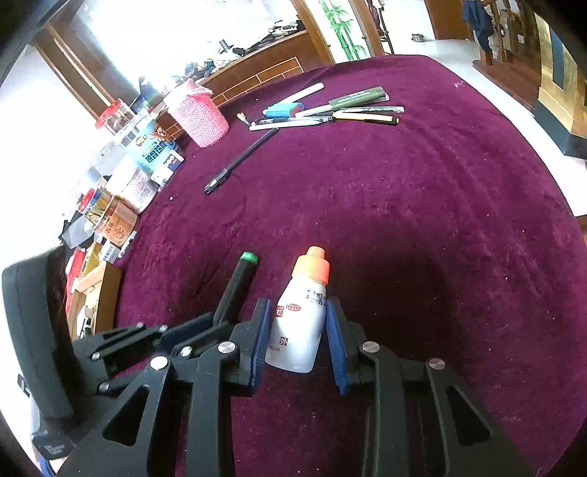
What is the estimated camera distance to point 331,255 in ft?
0.55

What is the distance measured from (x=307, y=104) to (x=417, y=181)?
0.26 meters

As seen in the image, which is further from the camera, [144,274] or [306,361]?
[144,274]

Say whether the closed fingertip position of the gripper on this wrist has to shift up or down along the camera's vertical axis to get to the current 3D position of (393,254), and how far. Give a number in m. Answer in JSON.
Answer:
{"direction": "up", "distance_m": 0.032}

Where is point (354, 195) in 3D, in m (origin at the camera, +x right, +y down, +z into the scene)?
(0.051, -0.046, 0.187)

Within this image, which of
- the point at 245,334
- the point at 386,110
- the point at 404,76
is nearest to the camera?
the point at 245,334

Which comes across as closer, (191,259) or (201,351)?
(201,351)

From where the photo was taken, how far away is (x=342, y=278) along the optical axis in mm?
155

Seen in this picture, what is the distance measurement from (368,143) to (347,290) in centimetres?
16.1

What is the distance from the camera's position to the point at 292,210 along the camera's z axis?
0.21 metres

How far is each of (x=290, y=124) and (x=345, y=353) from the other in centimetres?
31.5

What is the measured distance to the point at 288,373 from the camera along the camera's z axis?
0.14 m

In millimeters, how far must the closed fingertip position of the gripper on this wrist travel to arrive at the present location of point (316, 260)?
32

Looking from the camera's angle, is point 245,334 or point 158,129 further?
point 158,129

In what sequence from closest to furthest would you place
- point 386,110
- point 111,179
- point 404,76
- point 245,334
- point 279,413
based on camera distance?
point 245,334 → point 279,413 → point 386,110 → point 404,76 → point 111,179

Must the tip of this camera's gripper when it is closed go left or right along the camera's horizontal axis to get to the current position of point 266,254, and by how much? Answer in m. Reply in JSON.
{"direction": "left", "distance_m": 0.026}

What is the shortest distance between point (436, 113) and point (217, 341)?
32.1 cm

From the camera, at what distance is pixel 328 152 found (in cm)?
23.3

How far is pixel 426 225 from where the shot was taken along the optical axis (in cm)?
14.4

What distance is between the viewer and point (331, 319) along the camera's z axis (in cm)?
10.6

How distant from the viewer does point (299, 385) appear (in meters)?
0.13

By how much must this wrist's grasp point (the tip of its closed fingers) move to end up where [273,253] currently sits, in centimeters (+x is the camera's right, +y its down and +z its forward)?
(-2.0, -3.2, 6.4)

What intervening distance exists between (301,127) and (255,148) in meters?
0.07

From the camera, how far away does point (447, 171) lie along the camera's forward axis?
0.510ft

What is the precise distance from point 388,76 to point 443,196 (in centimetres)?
29.6

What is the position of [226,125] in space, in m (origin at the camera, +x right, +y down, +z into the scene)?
(-0.140, -0.250, 0.395)

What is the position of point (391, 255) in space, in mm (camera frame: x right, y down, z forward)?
(67, 5, 147)
